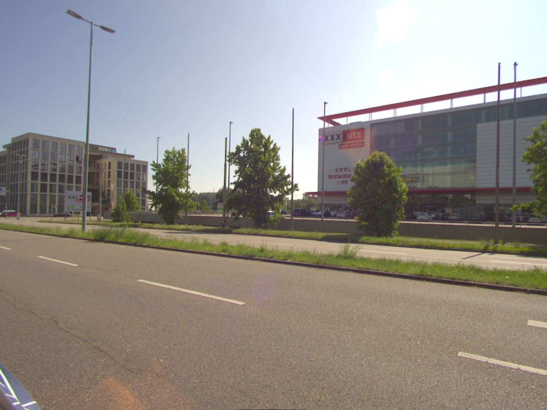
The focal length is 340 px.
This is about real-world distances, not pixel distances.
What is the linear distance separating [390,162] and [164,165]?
106ft

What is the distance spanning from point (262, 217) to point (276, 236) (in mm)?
8920

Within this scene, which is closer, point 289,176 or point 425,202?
point 289,176

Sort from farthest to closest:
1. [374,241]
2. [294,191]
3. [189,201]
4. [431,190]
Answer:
[431,190], [189,201], [294,191], [374,241]

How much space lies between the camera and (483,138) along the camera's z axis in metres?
73.5

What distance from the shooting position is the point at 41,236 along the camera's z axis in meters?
20.1

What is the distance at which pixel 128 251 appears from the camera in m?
12.1

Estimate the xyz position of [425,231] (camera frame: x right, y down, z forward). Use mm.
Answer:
(13662, 2283, 30667)

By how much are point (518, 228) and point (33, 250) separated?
31.1 m

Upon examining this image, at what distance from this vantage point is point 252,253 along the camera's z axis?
1018cm

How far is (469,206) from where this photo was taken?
227 ft

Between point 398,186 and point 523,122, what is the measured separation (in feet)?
198

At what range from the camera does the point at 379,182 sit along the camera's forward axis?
26823 millimetres

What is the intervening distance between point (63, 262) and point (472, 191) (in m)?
76.9

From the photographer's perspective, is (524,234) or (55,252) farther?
(524,234)

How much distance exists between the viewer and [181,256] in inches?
426

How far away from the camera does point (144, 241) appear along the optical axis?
45.5 feet

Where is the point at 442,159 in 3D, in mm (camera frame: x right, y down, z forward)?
(38972, -10142, 78557)

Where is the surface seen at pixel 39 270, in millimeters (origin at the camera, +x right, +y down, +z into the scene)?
(-5862, 1601, 8508)

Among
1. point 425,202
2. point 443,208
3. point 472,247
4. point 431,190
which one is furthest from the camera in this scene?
point 425,202

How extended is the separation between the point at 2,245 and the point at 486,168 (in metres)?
82.2

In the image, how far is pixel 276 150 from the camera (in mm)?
36488

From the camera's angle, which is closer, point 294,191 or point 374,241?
point 374,241
